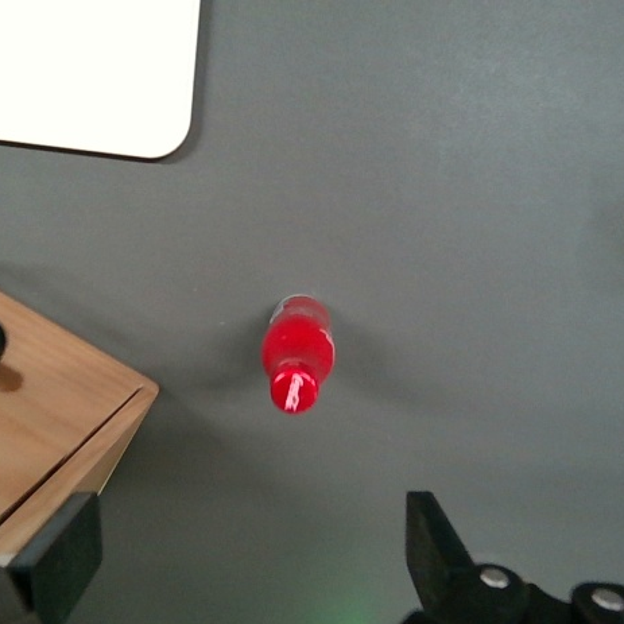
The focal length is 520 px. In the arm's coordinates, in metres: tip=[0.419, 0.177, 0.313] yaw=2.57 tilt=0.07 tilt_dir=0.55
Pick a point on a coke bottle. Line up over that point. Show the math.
Coke bottle: at (298, 353)
Spot straight below the gripper: (274, 352)
Offset right in the picture ≈ 0.015 m
Offset up in the picture ≈ 0.000 m
Picture right, in the arm's axes = (cos(yaw), sin(yaw)) = (cos(2.57), sin(2.57)) = (-0.841, 0.541)
Picture up, in the arm's axes = (-sin(yaw), cos(yaw)) = (-0.541, -0.841)
Move = offset right × picture right + offset up × picture up = 0.015 × (-0.841, 0.541) + 0.000 × (-0.541, -0.841) = (-0.013, 0.008) m
Target = tip + move = (0.419, 0.177) + (-0.013, 0.008) = (0.406, 0.185) m
Length of the move = √((-0.013)² + 0.008²) = 0.015 m
Already lined up (within 0.02 m)? 0.015 < 0.02, so yes
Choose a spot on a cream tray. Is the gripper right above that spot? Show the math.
Cream tray: at (18, 68)
Spot straight below the gripper: (274, 352)
Offset right in the picture ≈ -0.218 m
Offset up in the picture ≈ 0.215 m
Picture right, in the arm's axes = (cos(yaw), sin(yaw)) = (cos(2.57), sin(2.57)) = (-0.841, 0.541)
Picture up, in the arm's axes = (-sin(yaw), cos(yaw)) = (-0.541, -0.841)
Move = offset right × picture right + offset up × picture up = -0.218 × (-0.841, 0.541) + 0.215 × (-0.541, -0.841) = (0.067, -0.299) m
Target = tip + move = (0.419, 0.177) + (0.067, -0.299) = (0.486, -0.122) m
Length of the move = √(0.067² + (-0.299)²) = 0.306 m
Lined up (within 0.02 m)? 0.306 ≥ 0.02, so no
